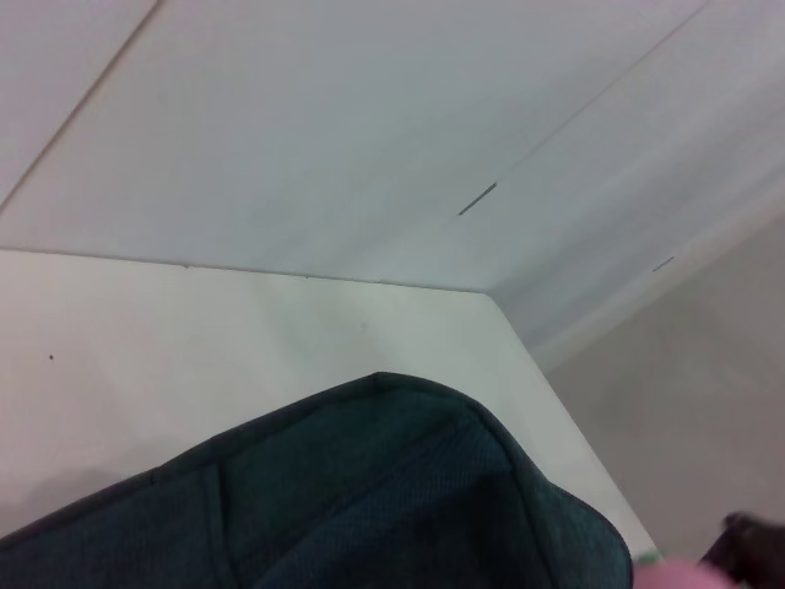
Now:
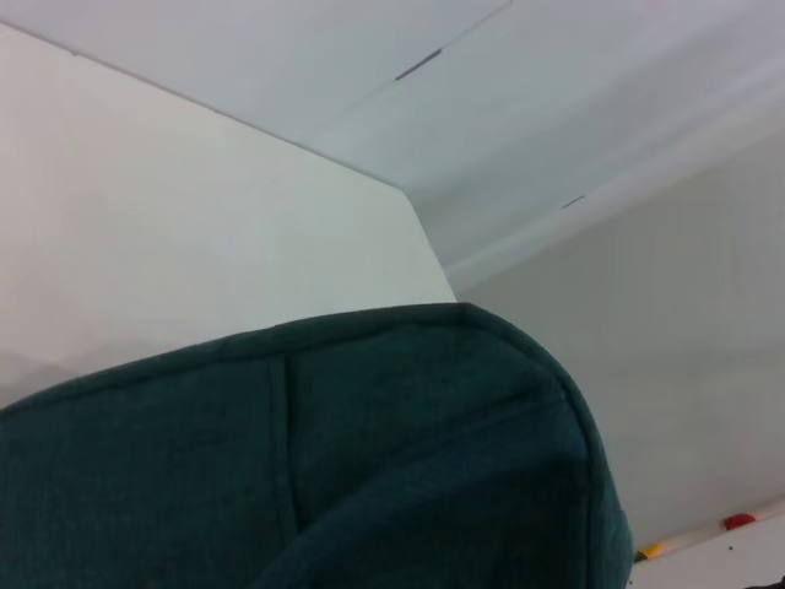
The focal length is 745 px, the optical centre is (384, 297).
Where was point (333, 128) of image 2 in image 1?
[410, 261]
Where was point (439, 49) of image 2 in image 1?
[494, 183]
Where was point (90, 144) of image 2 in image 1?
[207, 343]
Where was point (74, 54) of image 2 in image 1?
[185, 267]
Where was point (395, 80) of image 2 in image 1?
[459, 214]
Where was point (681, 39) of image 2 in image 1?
[732, 113]
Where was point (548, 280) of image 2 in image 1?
[655, 336]
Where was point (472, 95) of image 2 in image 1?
[534, 206]
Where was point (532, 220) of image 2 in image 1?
[625, 285]
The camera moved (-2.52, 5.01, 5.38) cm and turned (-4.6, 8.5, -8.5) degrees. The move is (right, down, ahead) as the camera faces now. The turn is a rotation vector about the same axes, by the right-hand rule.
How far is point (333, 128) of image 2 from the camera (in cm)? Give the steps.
Match in image 1: (410, 261)
Lens distortion: small
Without the rotation = (410, 261) rotated by (4.6, -8.5, 8.5) degrees = (309, 196)
Parallax in y = 196 - 128 = 68 px
Pixels from centre = 196 - 297 = -101 px
Depth = (focal length * move down - pixels from centre * move ahead) / parallax = (745 * 5.01 - (-101) * 5.38) / 68 = (3732.45 - (-543.38)) / 68 = 4275.83 / 68 = 62.9 cm
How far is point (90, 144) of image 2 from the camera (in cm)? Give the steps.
Match in image 1: (207, 343)
Lens distortion: small
Without the rotation = (207, 343) rotated by (4.6, -8.5, 8.5) degrees = (85, 248)
Parallax in y = 248 - 144 = 104 px
Pixels from centre = 248 - 297 = -49 px
Depth = (focal length * move down - pixels from centre * move ahead) / parallax = (745 * 5.01 - (-49) * 5.38) / 104 = (3732.45 - (-263.62)) / 104 = 3996.07 / 104 = 38.4 cm
